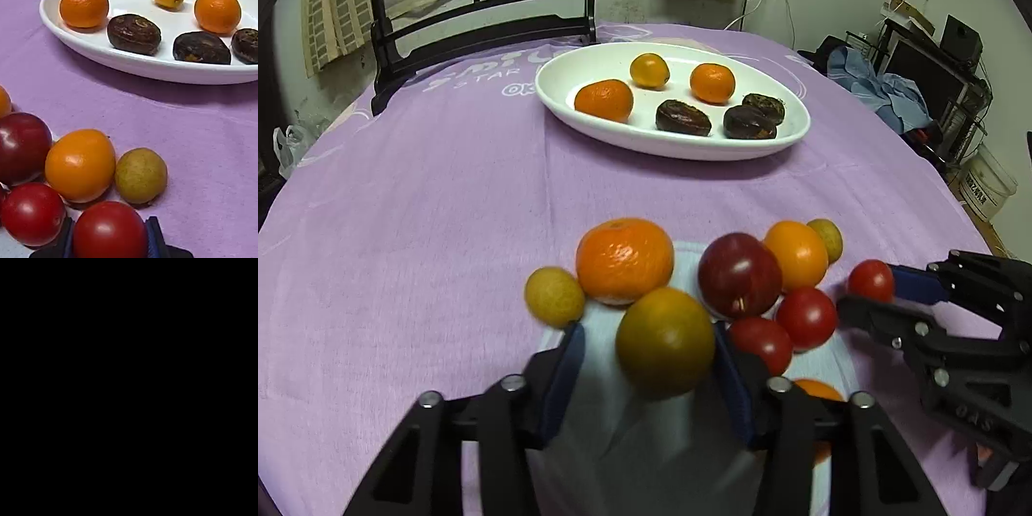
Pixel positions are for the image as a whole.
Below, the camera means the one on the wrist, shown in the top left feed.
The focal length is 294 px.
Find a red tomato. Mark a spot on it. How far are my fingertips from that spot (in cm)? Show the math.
Where the fingertips would meet: pixel (115, 233), depth ≈ 12.9 cm
Red tomato: pixel (109, 239), depth ≈ 9.9 cm
Forward = object depth − fingertip depth = 9.9 − 12.9 = -3.0 cm
Right of the fingertips ≈ -0.2 cm
Down from the fingertips ≈ -0.6 cm
Straight-line distance = √(forward² + right² + down²) = √((-3.0)² + (-0.2)² + (-0.6)²) = 3.1 cm
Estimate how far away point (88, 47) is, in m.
0.18
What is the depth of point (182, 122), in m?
0.18
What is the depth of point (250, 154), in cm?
16.6
